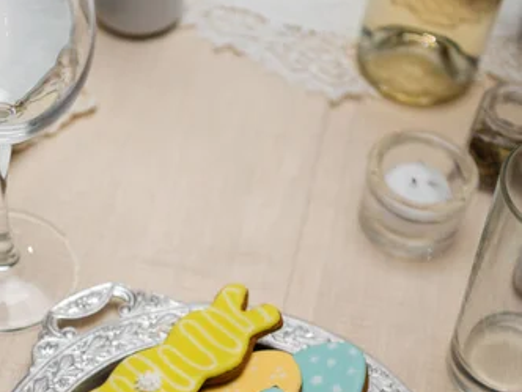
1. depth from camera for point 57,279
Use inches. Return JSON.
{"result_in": 35.2}
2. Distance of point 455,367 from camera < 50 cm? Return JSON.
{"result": false}
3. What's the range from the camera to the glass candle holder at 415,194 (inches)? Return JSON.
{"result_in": 36.7}
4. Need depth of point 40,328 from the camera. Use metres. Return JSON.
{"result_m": 0.871}
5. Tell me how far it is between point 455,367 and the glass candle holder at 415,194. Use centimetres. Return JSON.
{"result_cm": 10.4}
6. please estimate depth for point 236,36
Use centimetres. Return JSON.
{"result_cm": 102.3}
